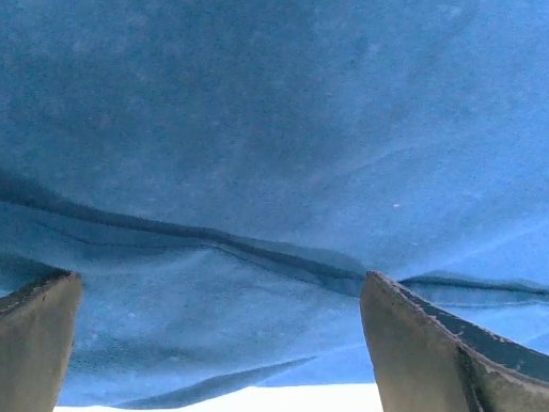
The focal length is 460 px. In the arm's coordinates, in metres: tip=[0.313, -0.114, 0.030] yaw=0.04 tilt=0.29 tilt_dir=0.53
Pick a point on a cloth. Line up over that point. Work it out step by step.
Cloth: pixel (220, 124)
Spot straight below the gripper: (213, 254)
Gap right in the picture ~ 0.005 m
Gap up in the picture ~ 0.048 m
Picture right, in the arm's axes = (cos(yaw), sin(yaw)) = (cos(0.04), sin(0.04)) = (0.999, 0.040)
Picture up, in the arm's axes = (-sin(yaw), cos(yaw)) = (-0.040, 0.999)
Move = gap right * picture right + gap up * picture up = 0.005 * (0.999, 0.040) + 0.048 * (-0.040, 0.999) = (0.003, 0.048) m
Goal = tip + move = (0.313, -0.114) + (0.003, 0.048) = (0.316, -0.066) m
Length of the move = sqrt(0.003**2 + 0.048**2) = 0.048 m
Lined up already (within 0.02 m)? 0.048 >= 0.02, so no
